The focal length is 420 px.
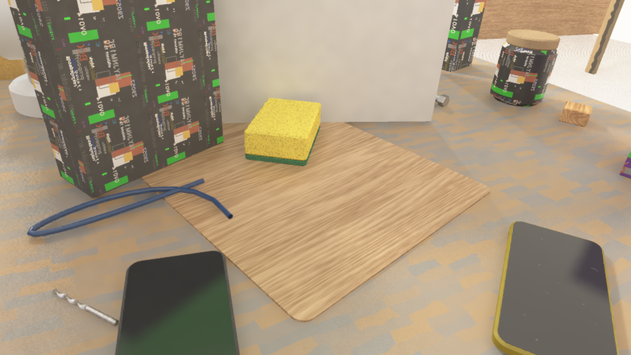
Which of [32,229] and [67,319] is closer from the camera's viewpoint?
[67,319]

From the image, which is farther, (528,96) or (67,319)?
(528,96)

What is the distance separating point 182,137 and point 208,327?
0.770ft

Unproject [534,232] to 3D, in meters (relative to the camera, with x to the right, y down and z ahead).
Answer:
(0.185, 0.046, 0.359)

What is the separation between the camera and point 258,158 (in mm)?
454

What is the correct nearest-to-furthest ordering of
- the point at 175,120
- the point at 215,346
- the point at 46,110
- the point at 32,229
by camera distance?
the point at 215,346
the point at 32,229
the point at 46,110
the point at 175,120

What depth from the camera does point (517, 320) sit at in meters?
0.276

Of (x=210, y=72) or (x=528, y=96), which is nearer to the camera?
(x=210, y=72)

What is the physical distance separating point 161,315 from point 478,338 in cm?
20.2

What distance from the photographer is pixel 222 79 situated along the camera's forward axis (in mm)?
508

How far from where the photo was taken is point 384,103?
55.2 cm

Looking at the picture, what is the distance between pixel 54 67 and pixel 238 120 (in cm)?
23.7

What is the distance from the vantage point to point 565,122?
0.599m

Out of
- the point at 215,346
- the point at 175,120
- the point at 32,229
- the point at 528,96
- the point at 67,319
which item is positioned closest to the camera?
the point at 215,346

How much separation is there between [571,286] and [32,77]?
0.456 meters

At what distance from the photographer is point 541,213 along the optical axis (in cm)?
39.8

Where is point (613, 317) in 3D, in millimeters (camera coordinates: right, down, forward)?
(198, 93, 283)

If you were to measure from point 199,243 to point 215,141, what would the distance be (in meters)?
0.170

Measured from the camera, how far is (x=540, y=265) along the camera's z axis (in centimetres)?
32.3

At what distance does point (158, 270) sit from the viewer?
0.299m

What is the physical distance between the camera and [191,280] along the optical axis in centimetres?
29.2

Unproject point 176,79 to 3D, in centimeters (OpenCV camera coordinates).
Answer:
(-13.4, -9.4, 40.9)

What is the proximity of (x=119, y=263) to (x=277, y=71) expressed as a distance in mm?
292
